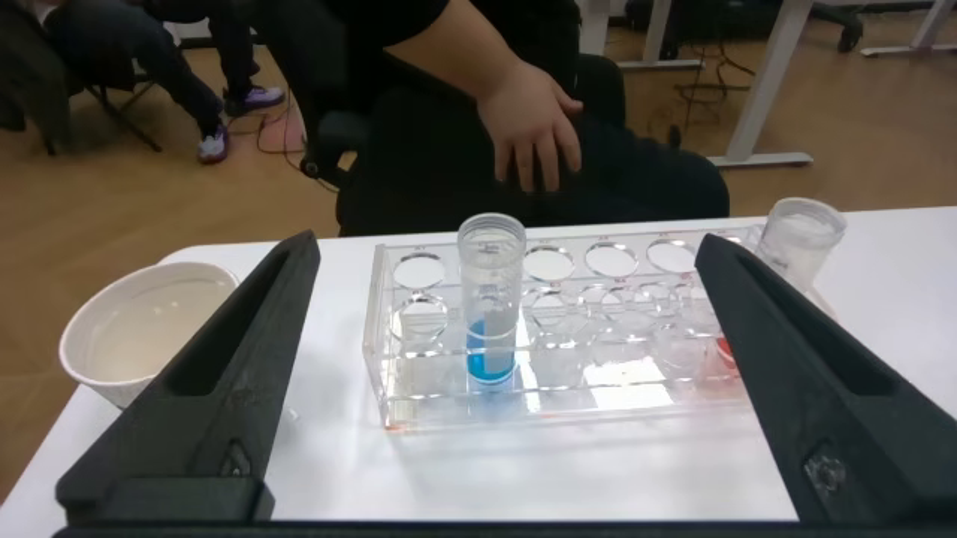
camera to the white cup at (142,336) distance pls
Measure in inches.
Approximately 9.4 in
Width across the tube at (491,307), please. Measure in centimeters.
Approximately 2.7 cm
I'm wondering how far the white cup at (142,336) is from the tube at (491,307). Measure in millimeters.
Approximately 174 mm
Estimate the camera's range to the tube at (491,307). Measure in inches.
Approximately 8.9 in
